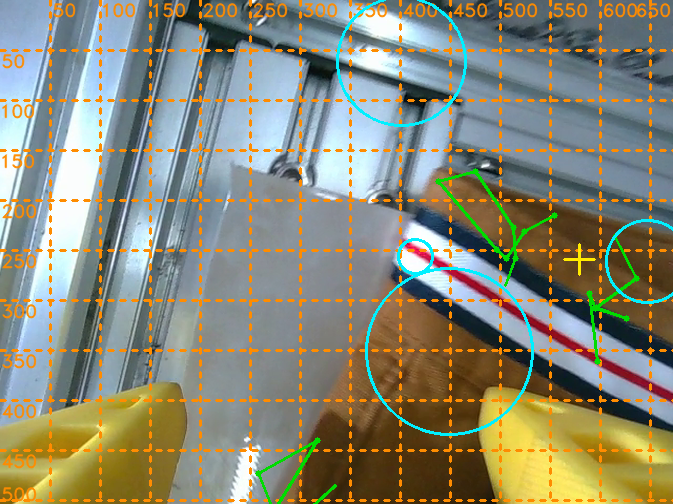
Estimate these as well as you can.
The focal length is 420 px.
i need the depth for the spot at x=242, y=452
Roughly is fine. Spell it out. eleven centimetres
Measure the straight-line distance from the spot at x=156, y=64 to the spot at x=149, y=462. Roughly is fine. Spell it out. ten centimetres
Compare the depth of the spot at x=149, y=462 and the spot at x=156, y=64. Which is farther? the spot at x=156, y=64
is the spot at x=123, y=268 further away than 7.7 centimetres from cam yep
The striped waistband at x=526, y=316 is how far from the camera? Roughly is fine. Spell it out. nine centimetres
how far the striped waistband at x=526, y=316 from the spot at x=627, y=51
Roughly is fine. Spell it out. twelve centimetres
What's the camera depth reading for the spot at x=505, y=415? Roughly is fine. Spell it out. eight centimetres
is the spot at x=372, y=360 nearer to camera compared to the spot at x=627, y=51 yep
